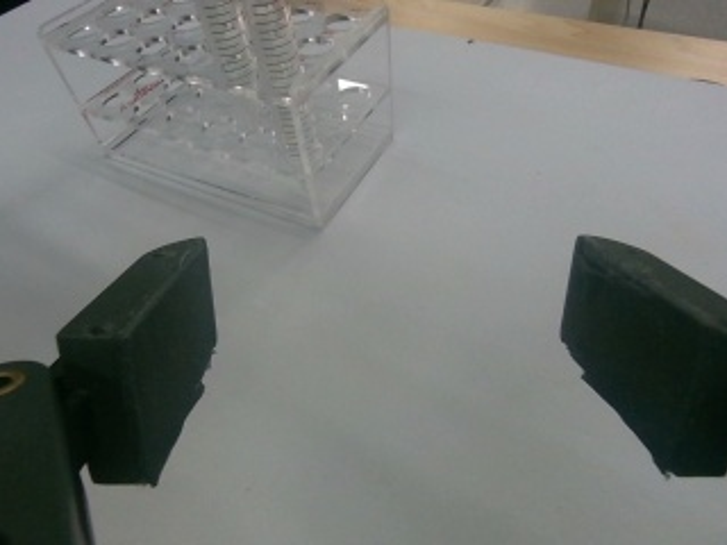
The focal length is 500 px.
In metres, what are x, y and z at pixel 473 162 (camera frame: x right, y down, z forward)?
(0.059, -0.059, 0.265)

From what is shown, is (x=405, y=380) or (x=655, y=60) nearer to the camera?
(x=405, y=380)

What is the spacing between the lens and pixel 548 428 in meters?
0.174

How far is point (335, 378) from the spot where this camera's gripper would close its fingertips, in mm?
87

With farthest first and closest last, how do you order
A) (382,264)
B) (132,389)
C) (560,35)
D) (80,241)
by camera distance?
1. (560,35)
2. (80,241)
3. (382,264)
4. (132,389)

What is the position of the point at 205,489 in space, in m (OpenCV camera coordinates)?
(-0.054, 0.074, 0.167)

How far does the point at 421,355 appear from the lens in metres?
0.195

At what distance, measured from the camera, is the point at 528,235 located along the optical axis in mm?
231

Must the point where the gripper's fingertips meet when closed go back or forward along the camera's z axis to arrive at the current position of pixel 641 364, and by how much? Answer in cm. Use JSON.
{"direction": "back", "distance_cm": 3.2}

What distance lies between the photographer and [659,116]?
0.279 m

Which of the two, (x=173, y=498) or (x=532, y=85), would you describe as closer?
(x=173, y=498)

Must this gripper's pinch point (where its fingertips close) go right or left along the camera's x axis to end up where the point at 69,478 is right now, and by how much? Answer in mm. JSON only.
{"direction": "left", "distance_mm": 38}

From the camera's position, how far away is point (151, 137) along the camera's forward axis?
0.299 metres

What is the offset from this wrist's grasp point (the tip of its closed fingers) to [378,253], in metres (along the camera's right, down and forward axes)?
(0.000, -0.015, 0.117)

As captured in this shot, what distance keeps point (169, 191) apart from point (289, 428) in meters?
0.155

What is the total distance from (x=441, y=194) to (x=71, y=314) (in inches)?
7.22

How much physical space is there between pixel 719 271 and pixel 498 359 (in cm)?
10.6

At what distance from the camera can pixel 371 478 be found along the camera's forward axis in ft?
0.546

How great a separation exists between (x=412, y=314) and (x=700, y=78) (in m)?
0.287

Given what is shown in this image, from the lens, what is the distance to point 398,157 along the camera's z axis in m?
0.273

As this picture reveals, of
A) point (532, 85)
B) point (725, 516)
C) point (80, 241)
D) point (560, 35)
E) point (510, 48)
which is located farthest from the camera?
point (560, 35)

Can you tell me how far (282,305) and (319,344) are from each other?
0.026 metres

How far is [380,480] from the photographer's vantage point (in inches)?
6.53

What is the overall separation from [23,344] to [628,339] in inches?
9.02

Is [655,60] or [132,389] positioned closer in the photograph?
[132,389]

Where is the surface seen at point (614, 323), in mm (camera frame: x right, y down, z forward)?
(43, 9, 86)

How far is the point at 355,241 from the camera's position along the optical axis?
235mm
